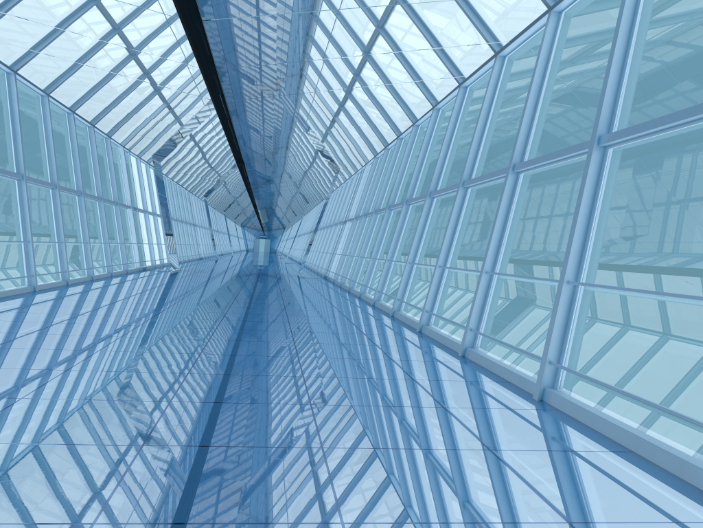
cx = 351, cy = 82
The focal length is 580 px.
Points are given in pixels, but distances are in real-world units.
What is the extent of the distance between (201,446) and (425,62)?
23.9ft

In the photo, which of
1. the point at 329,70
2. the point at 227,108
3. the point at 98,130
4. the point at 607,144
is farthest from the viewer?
the point at 98,130

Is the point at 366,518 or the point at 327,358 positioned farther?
the point at 327,358

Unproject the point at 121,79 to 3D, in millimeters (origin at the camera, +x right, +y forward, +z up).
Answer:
(-4217, 10674, 59)

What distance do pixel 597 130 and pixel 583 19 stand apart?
39915 mm

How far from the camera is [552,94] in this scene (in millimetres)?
37298

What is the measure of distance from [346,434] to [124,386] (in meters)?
1.95

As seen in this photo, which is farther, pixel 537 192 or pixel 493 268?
pixel 537 192

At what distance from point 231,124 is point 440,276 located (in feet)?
20.3

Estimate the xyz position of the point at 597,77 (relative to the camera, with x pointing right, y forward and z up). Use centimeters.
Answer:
(1708, 4034, 37)

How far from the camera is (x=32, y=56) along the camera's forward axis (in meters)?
10.7

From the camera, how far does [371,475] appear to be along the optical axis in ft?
9.82

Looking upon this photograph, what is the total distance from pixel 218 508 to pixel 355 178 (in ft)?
69.6

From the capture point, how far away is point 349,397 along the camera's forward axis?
457 cm

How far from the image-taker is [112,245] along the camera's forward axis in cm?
3183

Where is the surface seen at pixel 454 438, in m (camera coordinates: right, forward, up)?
(0.65, 3.66, -2.24)

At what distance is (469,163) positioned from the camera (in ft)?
30.9

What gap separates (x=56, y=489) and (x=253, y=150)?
44.5 feet

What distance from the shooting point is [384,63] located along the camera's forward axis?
9557 millimetres

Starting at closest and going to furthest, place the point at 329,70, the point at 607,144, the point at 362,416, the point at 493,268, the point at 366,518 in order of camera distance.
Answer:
the point at 366,518
the point at 362,416
the point at 607,144
the point at 493,268
the point at 329,70

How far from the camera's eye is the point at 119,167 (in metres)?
36.3

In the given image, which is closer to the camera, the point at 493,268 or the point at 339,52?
the point at 493,268

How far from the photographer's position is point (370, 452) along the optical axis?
334 centimetres
